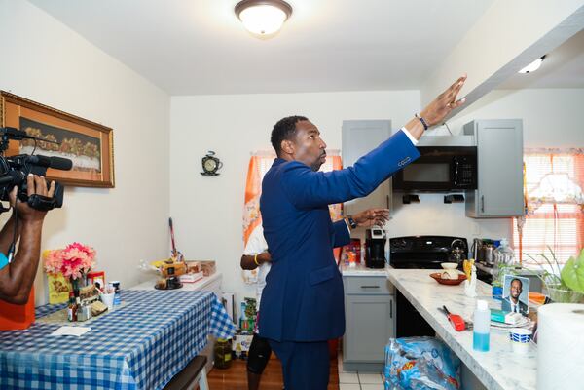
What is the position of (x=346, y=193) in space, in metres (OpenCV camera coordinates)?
(0.17, 0.00, 1.26)

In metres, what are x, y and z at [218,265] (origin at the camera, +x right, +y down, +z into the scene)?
(-0.75, 0.72, 4.01)

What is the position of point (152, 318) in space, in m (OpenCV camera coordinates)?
(-0.71, 0.62, 1.99)

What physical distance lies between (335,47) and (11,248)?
2301mm

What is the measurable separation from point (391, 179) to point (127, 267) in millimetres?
2336

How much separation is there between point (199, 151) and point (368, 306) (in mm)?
2253

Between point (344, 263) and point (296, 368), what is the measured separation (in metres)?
2.14

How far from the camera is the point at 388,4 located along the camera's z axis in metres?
2.20

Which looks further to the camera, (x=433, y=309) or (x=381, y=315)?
(x=381, y=315)

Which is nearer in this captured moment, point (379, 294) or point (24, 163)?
point (24, 163)

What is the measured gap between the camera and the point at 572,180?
12.2ft

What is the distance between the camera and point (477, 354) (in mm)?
1200

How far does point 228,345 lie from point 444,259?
2.11 m

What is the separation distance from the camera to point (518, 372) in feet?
3.50

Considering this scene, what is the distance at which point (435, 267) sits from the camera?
139 inches

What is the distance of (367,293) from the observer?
3.28 metres

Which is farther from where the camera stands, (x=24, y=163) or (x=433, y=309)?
(x=433, y=309)

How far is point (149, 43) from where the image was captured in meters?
2.74

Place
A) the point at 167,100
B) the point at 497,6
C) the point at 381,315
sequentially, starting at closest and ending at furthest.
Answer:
the point at 497,6 → the point at 381,315 → the point at 167,100

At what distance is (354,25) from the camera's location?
2.47 metres

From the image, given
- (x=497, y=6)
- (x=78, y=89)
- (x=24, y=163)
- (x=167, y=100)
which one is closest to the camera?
(x=24, y=163)

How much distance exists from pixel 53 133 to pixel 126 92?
974 mm

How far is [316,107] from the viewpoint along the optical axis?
156 inches
